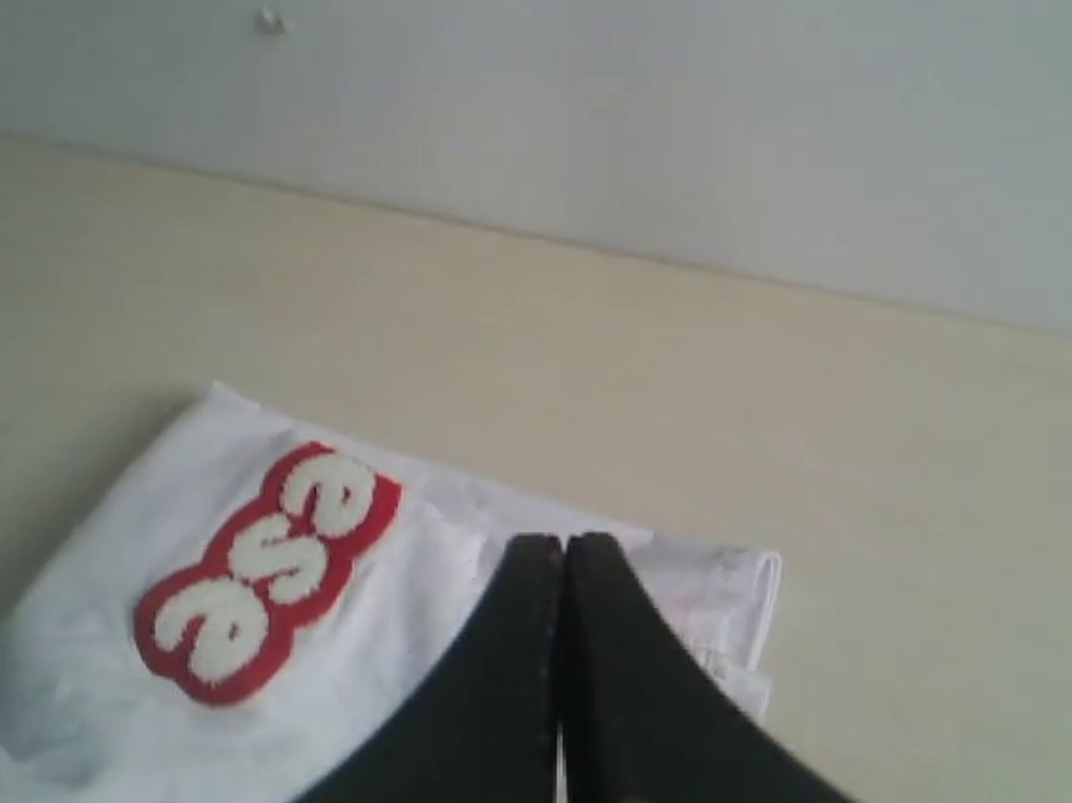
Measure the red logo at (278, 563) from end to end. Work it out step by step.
True span ≈ 12.7 cm
Edge pixels: (168, 676), (370, 471)
Span in pixels = √((370 − 168)² + (676 − 471)²) = 288 px
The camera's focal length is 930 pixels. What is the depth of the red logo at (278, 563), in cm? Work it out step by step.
Depth = focal length × true span / span in pixels = 930 × 12.7 / 288 = 41.0 cm
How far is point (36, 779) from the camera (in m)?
0.375
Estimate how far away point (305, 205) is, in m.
0.641
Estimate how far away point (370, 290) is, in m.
0.579
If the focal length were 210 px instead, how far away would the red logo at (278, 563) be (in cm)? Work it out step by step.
Depth = focal length × true span / span in pixels = 210 × 12.7 / 288 = 9.3 cm
